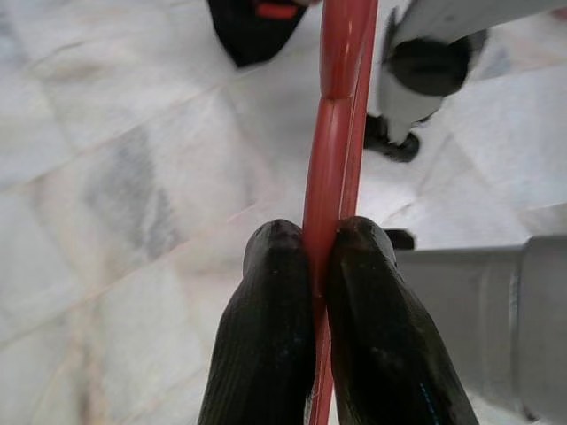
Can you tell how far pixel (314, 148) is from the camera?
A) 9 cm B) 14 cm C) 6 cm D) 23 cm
A
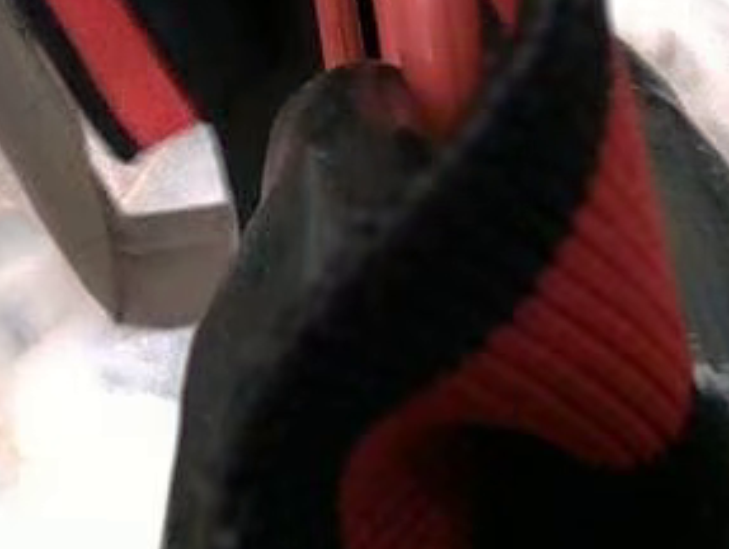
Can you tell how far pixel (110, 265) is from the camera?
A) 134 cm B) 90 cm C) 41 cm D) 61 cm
B
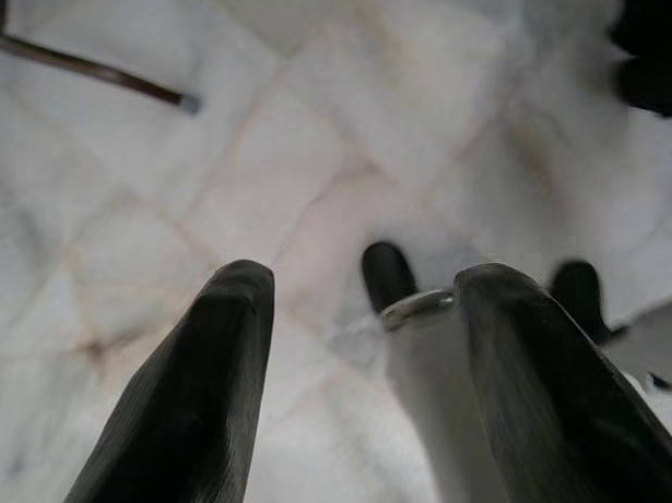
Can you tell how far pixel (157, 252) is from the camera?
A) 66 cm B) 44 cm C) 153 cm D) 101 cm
A
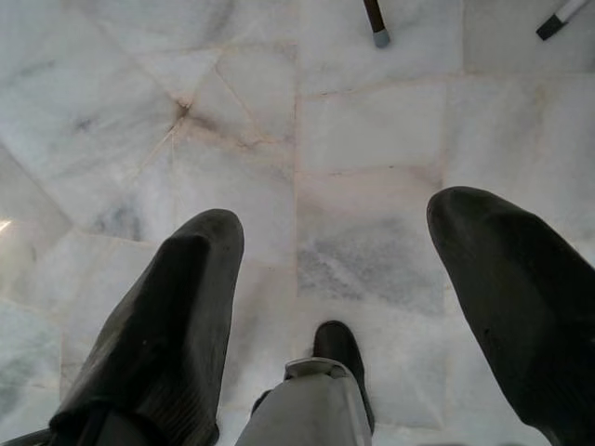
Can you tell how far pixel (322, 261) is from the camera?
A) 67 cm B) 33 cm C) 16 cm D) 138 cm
A
